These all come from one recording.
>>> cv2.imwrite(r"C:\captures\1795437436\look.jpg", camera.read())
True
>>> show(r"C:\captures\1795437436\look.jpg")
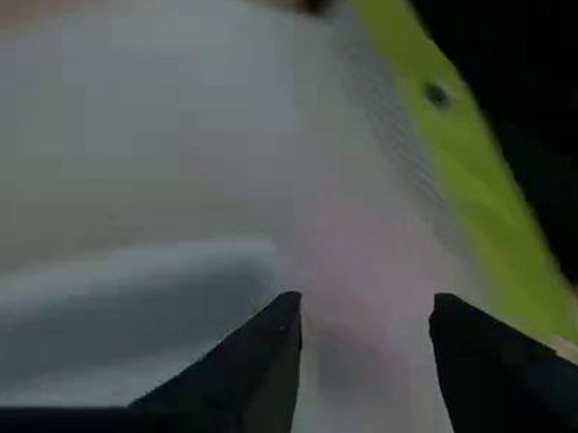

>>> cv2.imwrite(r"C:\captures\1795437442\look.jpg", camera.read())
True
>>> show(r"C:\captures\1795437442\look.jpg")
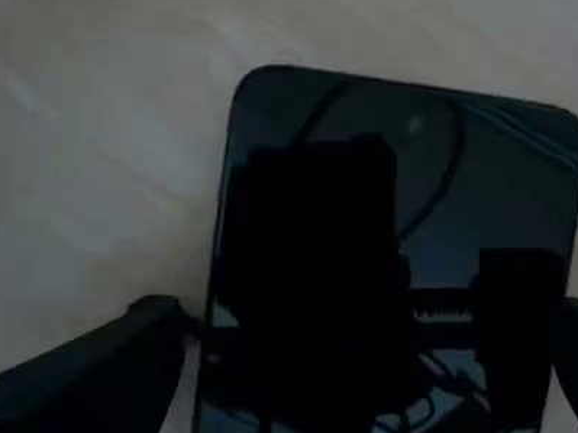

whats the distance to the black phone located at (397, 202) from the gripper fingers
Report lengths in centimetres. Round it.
3 cm
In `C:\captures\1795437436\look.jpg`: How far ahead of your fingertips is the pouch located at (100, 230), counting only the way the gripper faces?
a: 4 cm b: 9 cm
b
